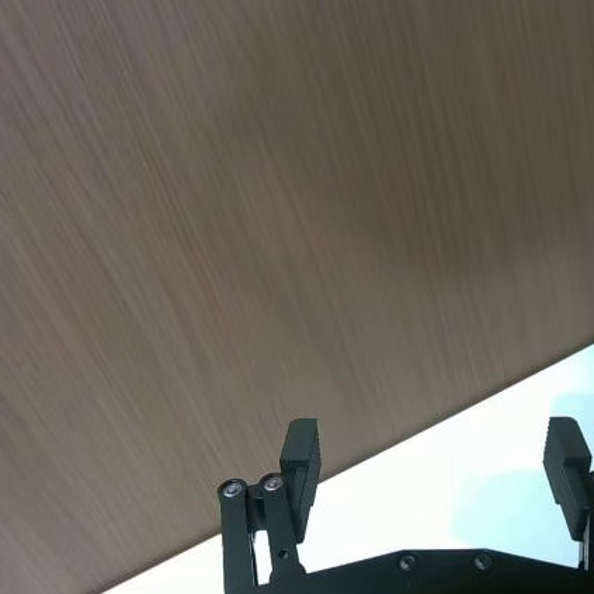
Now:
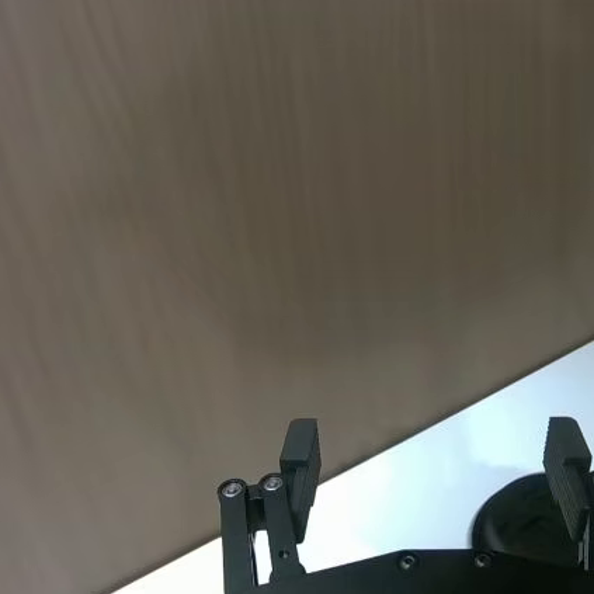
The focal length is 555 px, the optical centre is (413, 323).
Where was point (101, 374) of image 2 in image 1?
[251, 294]
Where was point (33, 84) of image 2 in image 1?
[162, 16]
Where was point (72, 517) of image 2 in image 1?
[241, 430]
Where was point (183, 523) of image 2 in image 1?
[339, 440]
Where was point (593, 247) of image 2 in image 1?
out of view
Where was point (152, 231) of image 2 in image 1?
[281, 150]
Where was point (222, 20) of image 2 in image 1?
out of view
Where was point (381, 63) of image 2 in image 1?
out of view
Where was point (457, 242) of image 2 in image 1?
out of view
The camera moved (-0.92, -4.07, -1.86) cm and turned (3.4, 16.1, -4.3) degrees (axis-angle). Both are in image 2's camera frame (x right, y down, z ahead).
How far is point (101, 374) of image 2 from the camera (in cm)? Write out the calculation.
In image 1: (251, 294)
Lens distortion: small
Without the rotation = (251, 294) rotated by (-3.4, -16.1, 4.3) degrees = (64, 305)
Parallax in y = 305 - 374 = -69 px
Pixels from centre = 305 - 323 = -18 px
Depth = (focal length * move down - pixels from centre * move ahead) / parallax = (555 * (-4.07) - (-18) * (-1.86)) / (-69) = (-2258.85 - 33.48) / (-69) = -2292.33 / (-69) = 33.2 cm
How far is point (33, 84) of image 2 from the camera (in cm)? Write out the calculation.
In image 1: (162, 16)
Lens distortion: small
Without the rotation = (162, 16) rotated by (-3.4, -16.1, 4.3) degrees = (-17, -20)
Parallax in y = -20 - 84 = -104 px
Pixels from centre = -20 - 323 = -343 px
Depth = (focal length * move down - pixels from centre * move ahead) / parallax = (555 * (-4.07) - (-343) * (-1.86)) / (-104) = (-2258.85 - 637.98) / (-104) = -2896.83 / (-104) = 27.9 cm
